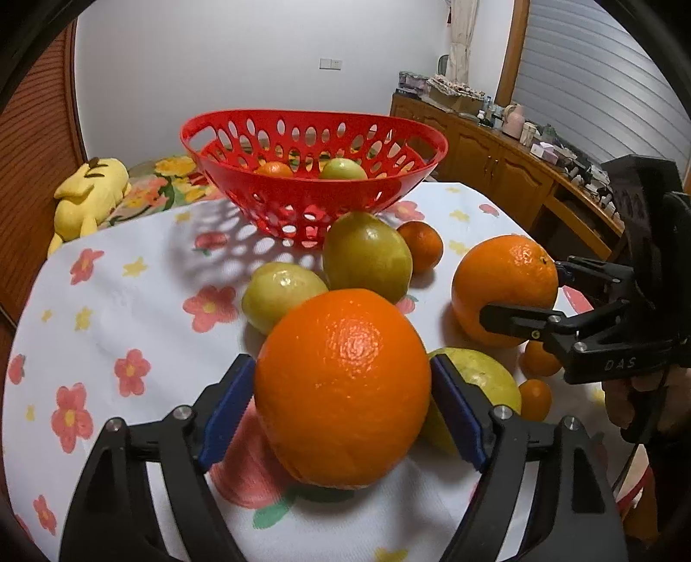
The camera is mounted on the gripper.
Q: Tell me which of the point at (318, 89) and the wooden sideboard at (510, 160) sits nearer to the lens.
(A) the wooden sideboard at (510, 160)
(B) the point at (318, 89)
A: A
Q: Could you check which is nearer to the camera, the point at (341, 400) or the red perforated basket at (315, 190)?
(A) the point at (341, 400)
(B) the red perforated basket at (315, 190)
A: A
Q: Camera-wise, the green fruit at (343, 170) or the point at (497, 123), which is closer?
(A) the point at (497, 123)
(B) the green fruit at (343, 170)
A: B
Q: Can you tell how far the point at (465, 151) is from the camera?
(A) 79 cm
(B) 138 cm
A: B
Q: Camera distance of the point at (390, 325)?
(A) 22 cm
(B) 10 cm
(C) 7 cm
(D) 14 cm
A: B
Q: Which would the camera see as farther away: the point at (310, 436) or the point at (336, 197)?
(A) the point at (336, 197)
(B) the point at (310, 436)
A: A
Q: How far off is the green fruit at (343, 170) from the red perforated basket at (315, 190)?
(A) 27 cm
(B) 13 cm
A: B
